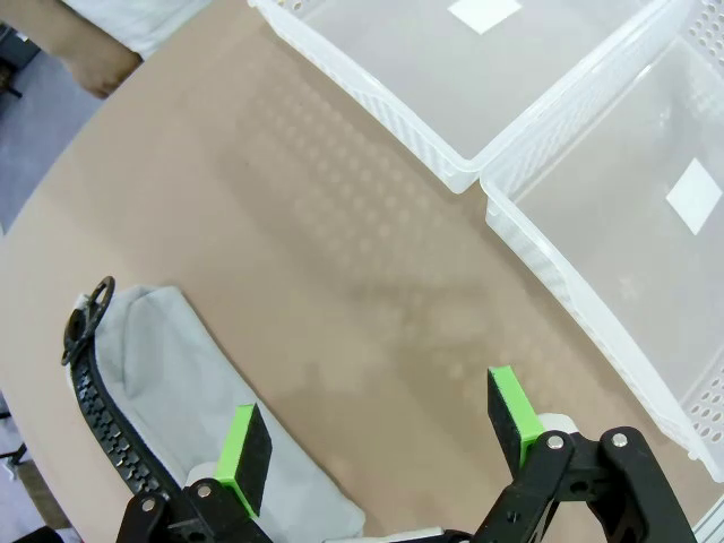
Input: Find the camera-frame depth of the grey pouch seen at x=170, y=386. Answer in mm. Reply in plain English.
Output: The grey pouch seen at x=170, y=386 appears at a camera distance of 232 mm.
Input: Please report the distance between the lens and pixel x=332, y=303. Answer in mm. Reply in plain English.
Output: The distance from the camera to pixel x=332, y=303 comes out to 250 mm.
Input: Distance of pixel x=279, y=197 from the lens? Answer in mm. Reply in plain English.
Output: Looking through the camera, pixel x=279, y=197 is about 263 mm away.
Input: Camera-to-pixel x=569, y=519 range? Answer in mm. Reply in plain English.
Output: Pixel x=569, y=519 is at a depth of 212 mm.
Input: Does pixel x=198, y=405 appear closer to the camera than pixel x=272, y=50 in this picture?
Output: Yes.
